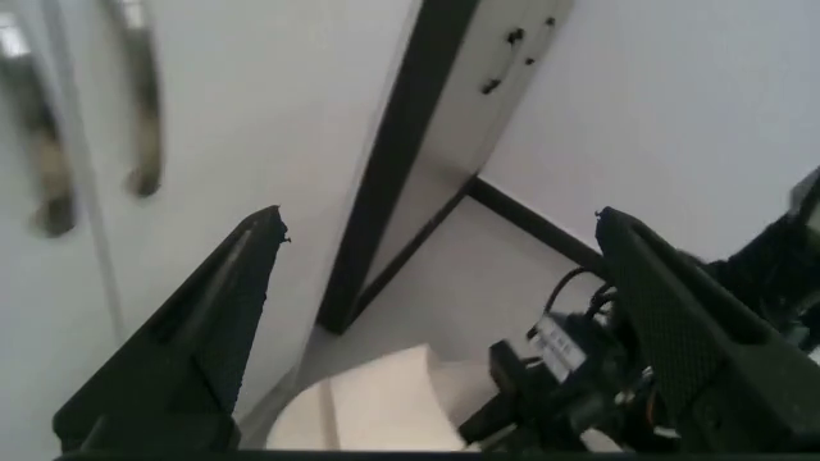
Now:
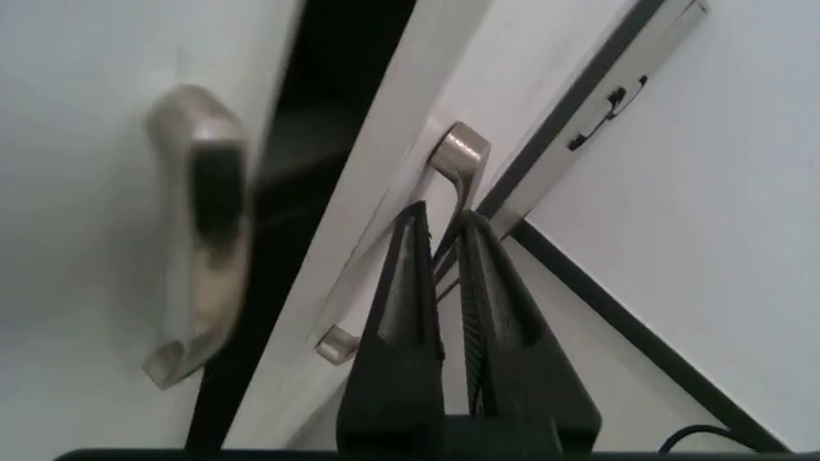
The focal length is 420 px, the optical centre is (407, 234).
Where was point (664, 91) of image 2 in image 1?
[583, 31]
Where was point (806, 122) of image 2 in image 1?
[709, 38]
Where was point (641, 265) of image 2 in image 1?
[592, 198]
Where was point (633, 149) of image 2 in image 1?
[566, 90]
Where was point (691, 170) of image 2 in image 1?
[620, 101]
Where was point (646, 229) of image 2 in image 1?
[592, 164]
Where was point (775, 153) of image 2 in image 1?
[690, 71]
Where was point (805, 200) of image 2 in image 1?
[721, 110]
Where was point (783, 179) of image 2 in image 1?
[701, 95]
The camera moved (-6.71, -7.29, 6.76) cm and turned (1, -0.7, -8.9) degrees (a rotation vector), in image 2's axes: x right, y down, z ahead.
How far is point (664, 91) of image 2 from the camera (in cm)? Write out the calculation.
Match in image 1: (583, 31)
Lens distortion: small
Corrected for the turn = (583, 31) rotated by (-1, 0.7, 8.9) degrees = (616, 69)
Shift in x = 616 - 664 = -48 px
Pixels from centre = 616 - 407 = 209 px
Depth = (focal length · move right - pixels from centre · move ahead) / shift = (420 · (-6.71) - 209 · 6.76) / (-48) = (-2818.2 - 1412.84) / (-48) = -4231.04 / (-48) = 88.1 cm
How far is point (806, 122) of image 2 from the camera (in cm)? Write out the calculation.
Match in image 1: (709, 38)
Lens distortion: small
Corrected for the turn = (709, 38) rotated by (-1, 0.7, 8.9) degrees = (741, 94)
Shift in x = 741 - 806 = -65 px
Pixels from centre = 741 - 407 = 334 px
Depth = (focal length · move right - pixels from centre · move ahead) / shift = (420 · (-6.71) - 334 · 6.76) / (-65) = (-2818.2 - 2257.84) / (-65) = -5076.04 / (-65) = 78.1 cm
